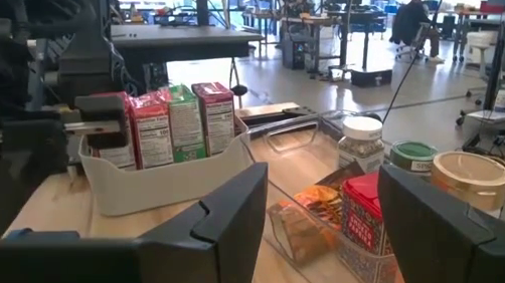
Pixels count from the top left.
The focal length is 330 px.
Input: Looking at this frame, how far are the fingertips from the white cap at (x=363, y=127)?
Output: Approximately 26.2cm
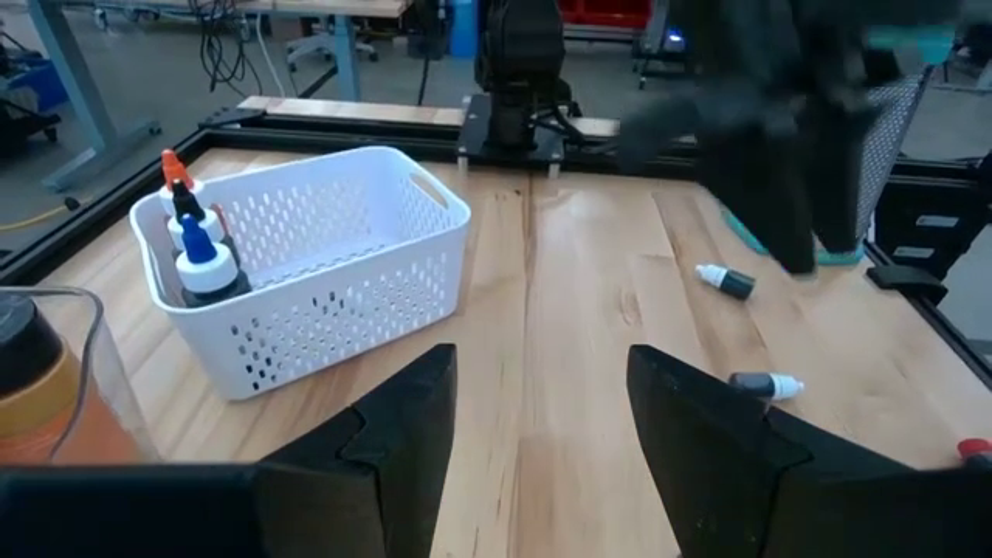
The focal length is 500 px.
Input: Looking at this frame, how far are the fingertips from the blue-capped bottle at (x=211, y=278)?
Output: Approximately 22.4cm
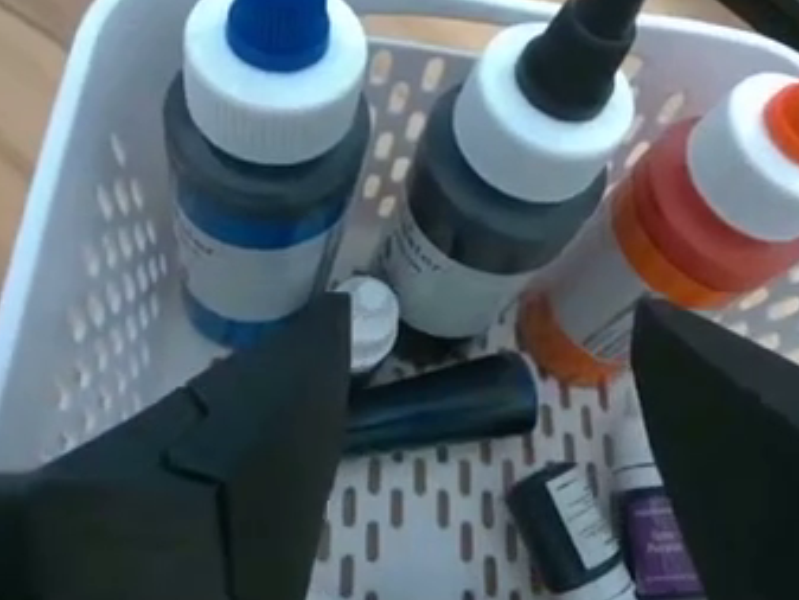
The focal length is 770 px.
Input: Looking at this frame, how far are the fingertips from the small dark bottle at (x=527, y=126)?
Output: Approximately 3.0cm
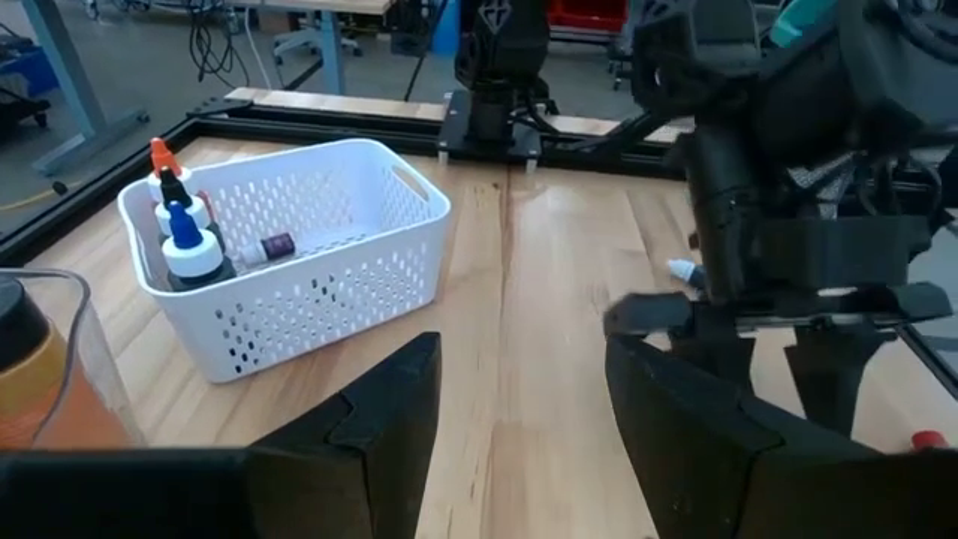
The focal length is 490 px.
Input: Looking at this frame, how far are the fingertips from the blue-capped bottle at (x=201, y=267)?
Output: Approximately 22.6cm
